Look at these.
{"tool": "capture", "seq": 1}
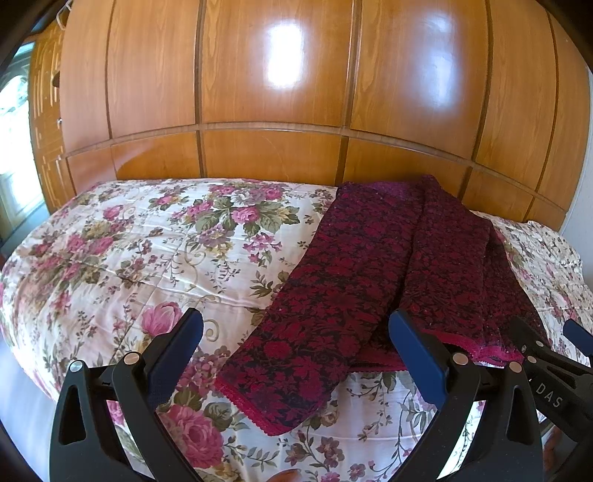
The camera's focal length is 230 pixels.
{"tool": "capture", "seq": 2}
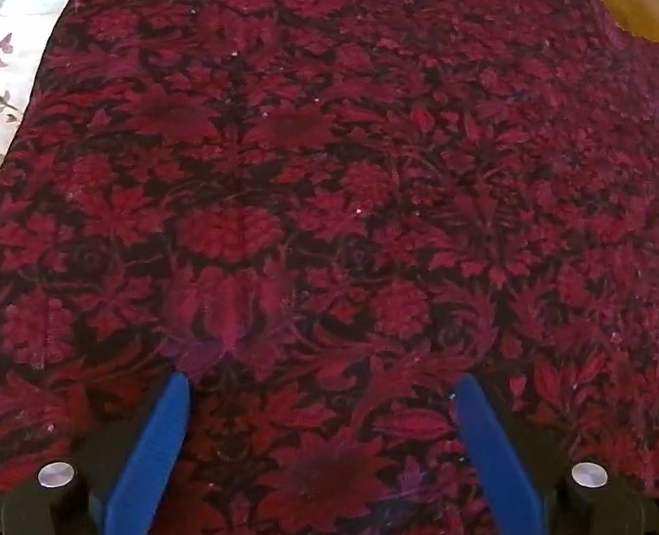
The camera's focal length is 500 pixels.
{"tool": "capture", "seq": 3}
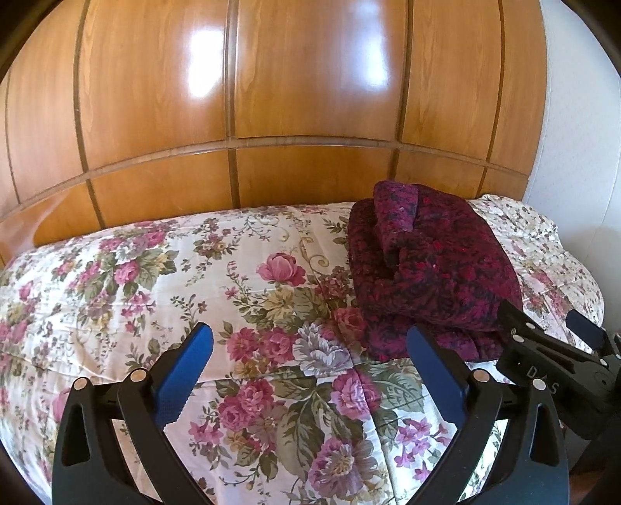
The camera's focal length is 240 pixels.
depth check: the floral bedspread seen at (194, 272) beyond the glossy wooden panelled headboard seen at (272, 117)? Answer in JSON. {"value": false}
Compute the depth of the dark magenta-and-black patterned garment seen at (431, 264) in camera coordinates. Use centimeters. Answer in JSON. {"value_cm": 17.0}
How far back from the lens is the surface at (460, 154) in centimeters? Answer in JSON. {"value_cm": 55.0}
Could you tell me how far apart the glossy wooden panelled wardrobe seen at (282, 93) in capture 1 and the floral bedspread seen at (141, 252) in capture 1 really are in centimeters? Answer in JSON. {"value_cm": 46.5}
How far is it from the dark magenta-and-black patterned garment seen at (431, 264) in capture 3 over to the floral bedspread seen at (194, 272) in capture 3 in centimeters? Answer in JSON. {"value_cm": 30.5}
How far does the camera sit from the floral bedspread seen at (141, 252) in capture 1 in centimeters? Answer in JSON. {"value_cm": 32.9}
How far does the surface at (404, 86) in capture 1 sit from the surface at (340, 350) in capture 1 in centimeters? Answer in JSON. {"value_cm": 56.2}
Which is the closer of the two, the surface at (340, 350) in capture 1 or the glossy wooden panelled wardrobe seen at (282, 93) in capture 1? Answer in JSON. {"value": "surface at (340, 350) in capture 1"}
